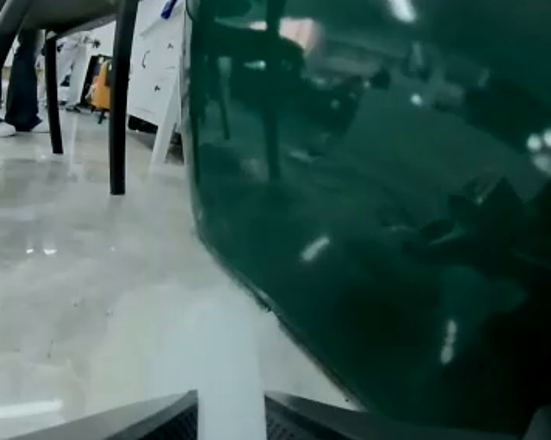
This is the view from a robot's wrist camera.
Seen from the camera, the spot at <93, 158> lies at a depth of 26.9 inches.
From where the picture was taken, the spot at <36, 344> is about 4.6 inches away.
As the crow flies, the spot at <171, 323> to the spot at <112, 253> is 6.1 inches.
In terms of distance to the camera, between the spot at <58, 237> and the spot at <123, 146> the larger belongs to the spot at <123, 146>.
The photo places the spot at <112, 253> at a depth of 11.3 inches.
